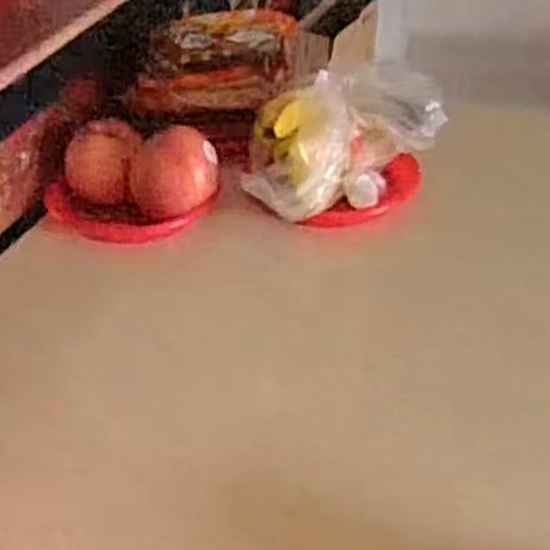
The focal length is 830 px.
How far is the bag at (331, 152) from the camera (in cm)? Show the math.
Edge pixels: (252, 128), (442, 127)
Physical size ≈ 17.2 cm
Apparent size = √((442 − 252)² + (128 − 127)²) = 190 px
Distance = focal length × physical size ÷ apparent size = 830 × 17.2 ÷ 190 = 75.1 cm
